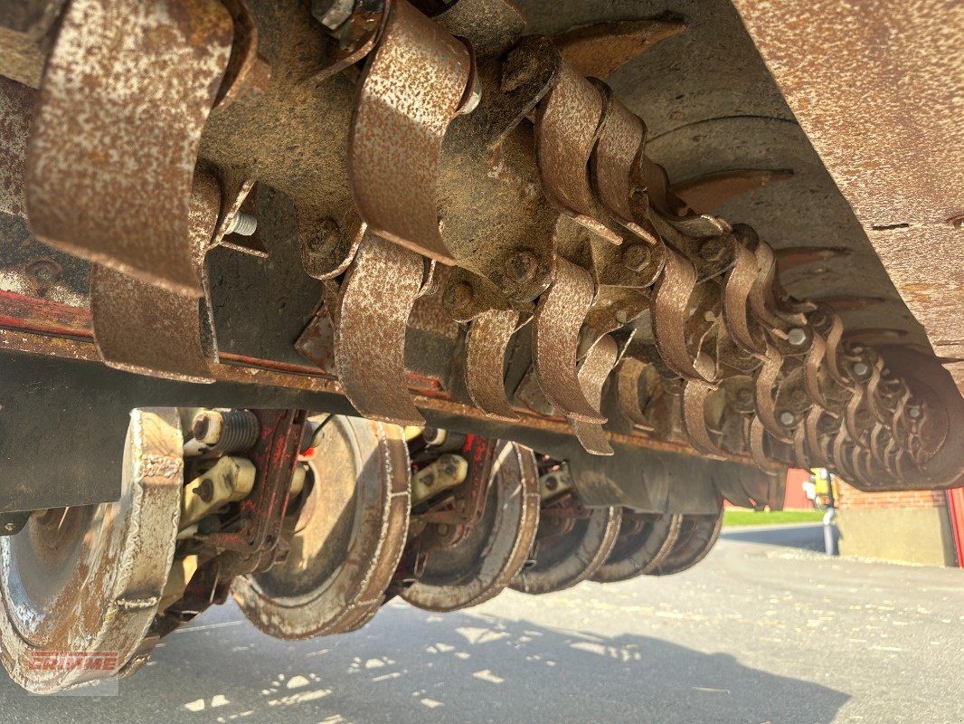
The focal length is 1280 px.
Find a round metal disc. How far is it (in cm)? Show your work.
Location: (338, 535)
Opposite edges: (290, 637), (389, 424)
Span in pixels = √((389 - 290)² + (637 - 424)²) = 235 px
True span ≈ 50.0 cm
Distance from the camera = focal length × true span / span in pixels = 1280 × 50.0 / 235 = 272.3 cm
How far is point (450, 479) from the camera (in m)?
2.998
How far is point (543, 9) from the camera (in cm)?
182.4
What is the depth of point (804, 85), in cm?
160.0
